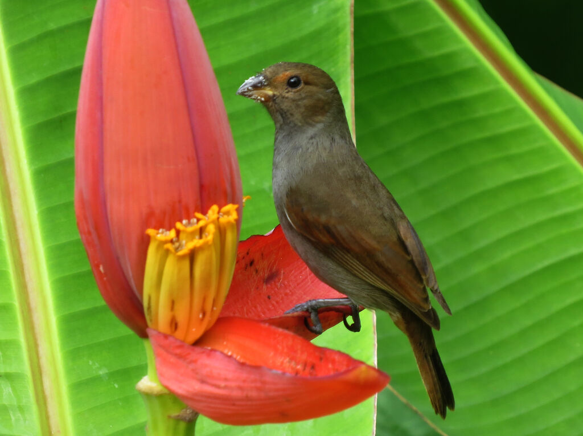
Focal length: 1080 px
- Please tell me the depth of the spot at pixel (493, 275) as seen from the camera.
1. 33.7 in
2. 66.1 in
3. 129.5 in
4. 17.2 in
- 4
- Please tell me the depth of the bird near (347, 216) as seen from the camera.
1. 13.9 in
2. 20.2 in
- 1
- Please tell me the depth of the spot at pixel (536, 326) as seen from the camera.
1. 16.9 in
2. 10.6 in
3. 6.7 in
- 1
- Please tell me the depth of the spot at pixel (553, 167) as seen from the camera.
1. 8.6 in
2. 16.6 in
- 2
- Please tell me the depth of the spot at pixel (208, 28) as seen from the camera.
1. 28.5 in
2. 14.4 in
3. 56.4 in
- 2
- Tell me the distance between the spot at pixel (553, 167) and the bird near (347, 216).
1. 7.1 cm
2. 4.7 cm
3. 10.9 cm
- 3
